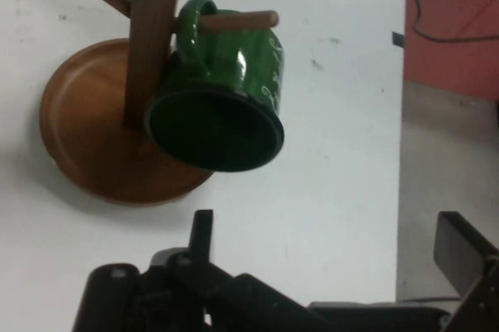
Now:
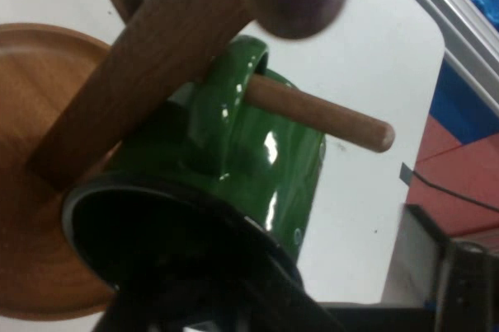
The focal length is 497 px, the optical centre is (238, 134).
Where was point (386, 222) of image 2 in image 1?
[388, 82]
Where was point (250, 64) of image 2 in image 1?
[196, 11]
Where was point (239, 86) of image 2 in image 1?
[194, 24]
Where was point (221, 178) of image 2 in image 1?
[208, 74]
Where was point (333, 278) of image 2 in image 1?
[354, 132]
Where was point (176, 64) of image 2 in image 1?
[159, 27]
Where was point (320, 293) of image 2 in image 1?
[346, 144]
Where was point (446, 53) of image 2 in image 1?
out of view
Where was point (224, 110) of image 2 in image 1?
[192, 40]
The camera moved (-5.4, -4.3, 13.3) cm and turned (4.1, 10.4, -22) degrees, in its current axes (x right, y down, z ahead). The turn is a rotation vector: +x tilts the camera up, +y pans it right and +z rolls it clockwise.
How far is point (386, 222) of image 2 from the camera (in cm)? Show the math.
Same point in image 1: (388, 82)
Lens distortion: small
Without the rotation = (388, 82) rotated by (-4.1, -10.4, 22) degrees = (297, 159)
Parallax in x = 297 - 386 = -89 px
Pixels from centre = 297 - 238 = 59 px
Depth = (focal length × move right - pixels from centre × move ahead) / parallax = (497 × (-5.4) - 59 × 13.3) / (-89) = (-2683.8 - 784.7) / (-89) = -3468.5 / (-89) = 39.0 cm
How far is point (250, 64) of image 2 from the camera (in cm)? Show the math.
Same point in image 1: (196, 11)
Lens distortion: small
Without the rotation = (196, 11) rotated by (-4.1, -10.4, 22) degrees = (150, 21)
Parallax in x = 150 - 250 = -100 px
Pixels from centre = 150 - 238 = -88 px
Depth = (focal length × move right - pixels from centre × move ahead) / parallax = (497 × (-5.4) - (-88) × 13.3) / (-100) = (-2683.8 - (-1170.4)) / (-100) = -1513.4 / (-100) = 15.1 cm
